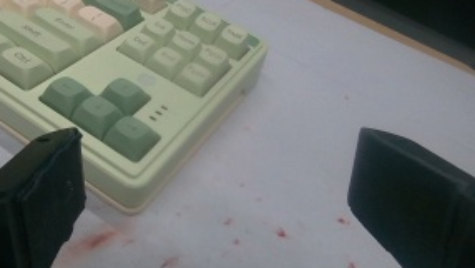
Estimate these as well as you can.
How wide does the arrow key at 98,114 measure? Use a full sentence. The span of the arrow key at 98,114 from edge to edge is 0.7 inches.
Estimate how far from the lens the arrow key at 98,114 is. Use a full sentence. The distance from the camera to the arrow key at 98,114 is 6.3 inches.
